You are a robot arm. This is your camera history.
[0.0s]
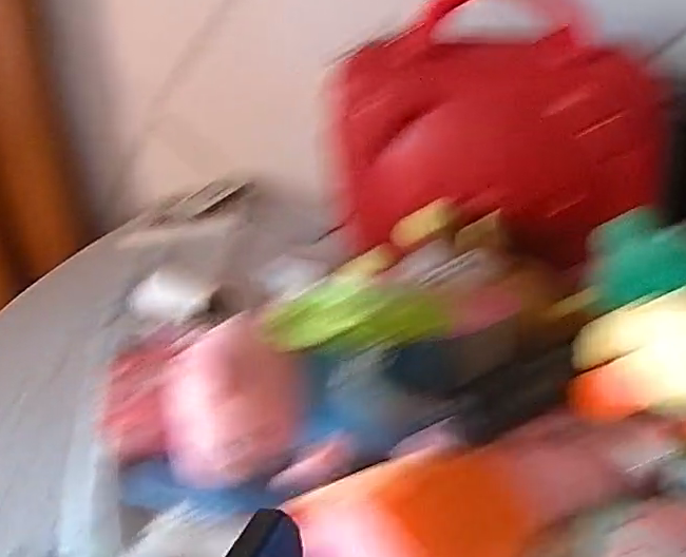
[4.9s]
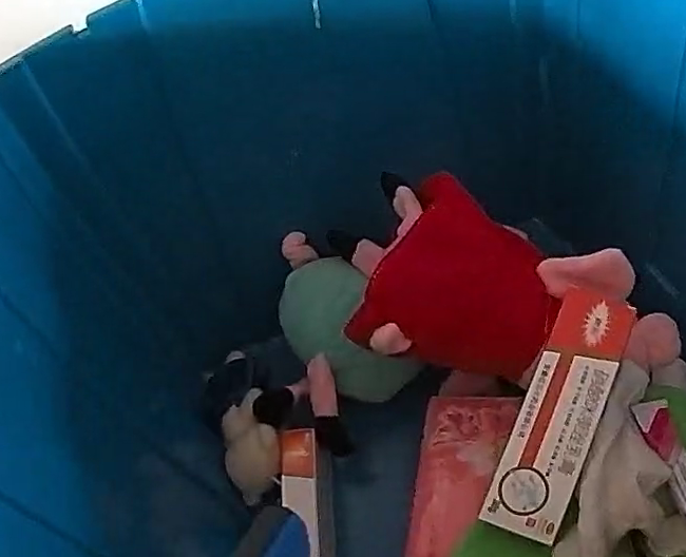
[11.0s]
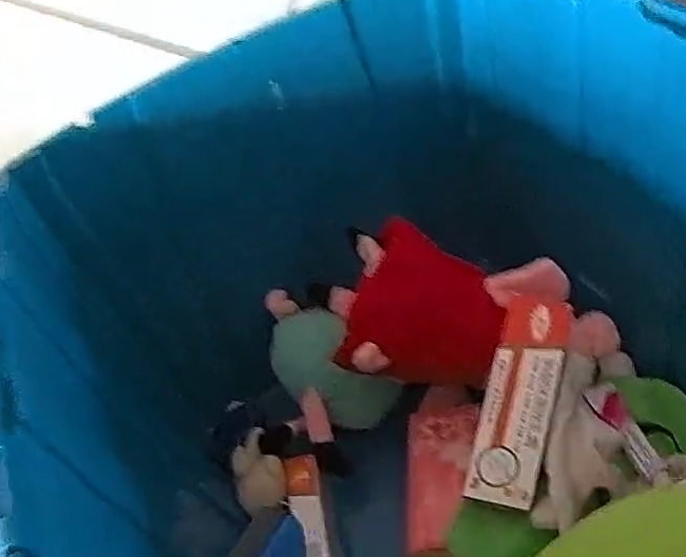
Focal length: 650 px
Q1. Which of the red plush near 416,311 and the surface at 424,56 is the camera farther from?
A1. the surface at 424,56

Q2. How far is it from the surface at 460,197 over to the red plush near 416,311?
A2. 195 millimeters

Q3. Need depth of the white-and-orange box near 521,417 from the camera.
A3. 373 millimeters

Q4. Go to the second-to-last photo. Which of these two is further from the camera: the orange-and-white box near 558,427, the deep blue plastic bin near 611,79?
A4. the deep blue plastic bin

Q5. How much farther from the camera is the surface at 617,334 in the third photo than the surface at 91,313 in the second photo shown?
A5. 87 millimeters

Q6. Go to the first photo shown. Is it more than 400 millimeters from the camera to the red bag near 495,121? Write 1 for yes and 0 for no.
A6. 1

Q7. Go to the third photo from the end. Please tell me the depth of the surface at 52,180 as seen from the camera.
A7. 828 millimeters

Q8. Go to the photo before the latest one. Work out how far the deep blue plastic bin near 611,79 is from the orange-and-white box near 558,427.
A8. 221 millimeters

